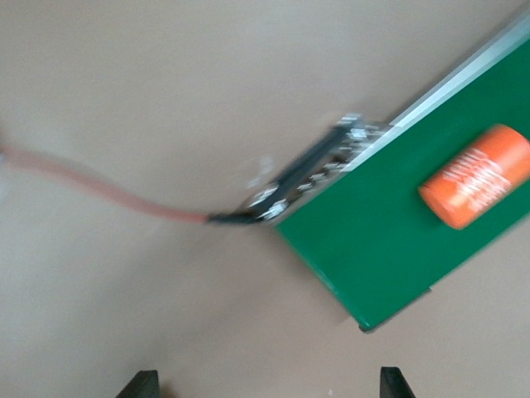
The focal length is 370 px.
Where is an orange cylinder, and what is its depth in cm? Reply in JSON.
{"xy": [501, 159], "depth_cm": 31.5}
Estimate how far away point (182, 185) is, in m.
0.37
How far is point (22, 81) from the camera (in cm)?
32.1
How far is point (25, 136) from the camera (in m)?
0.34
